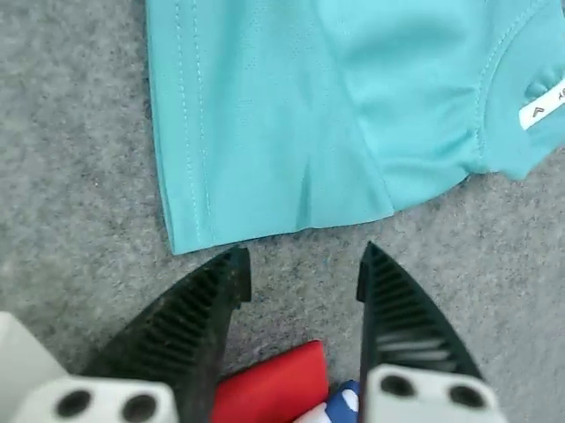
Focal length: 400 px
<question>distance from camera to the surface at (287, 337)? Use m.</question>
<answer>0.206</answer>
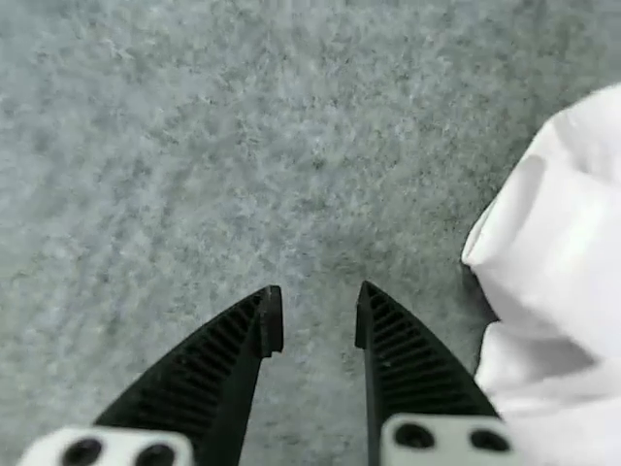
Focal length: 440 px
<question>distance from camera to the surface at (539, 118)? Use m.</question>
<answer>0.147</answer>
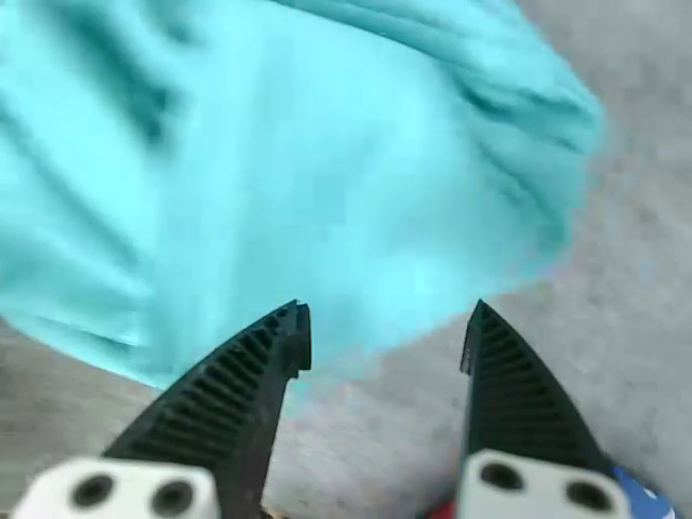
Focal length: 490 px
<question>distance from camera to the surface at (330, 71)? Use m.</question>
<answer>0.151</answer>
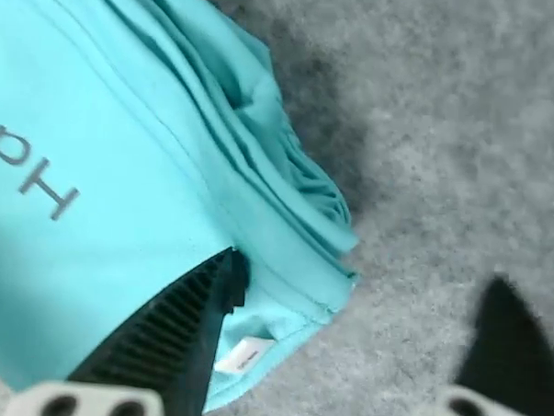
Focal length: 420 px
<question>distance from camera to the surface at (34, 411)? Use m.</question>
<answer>0.070</answer>
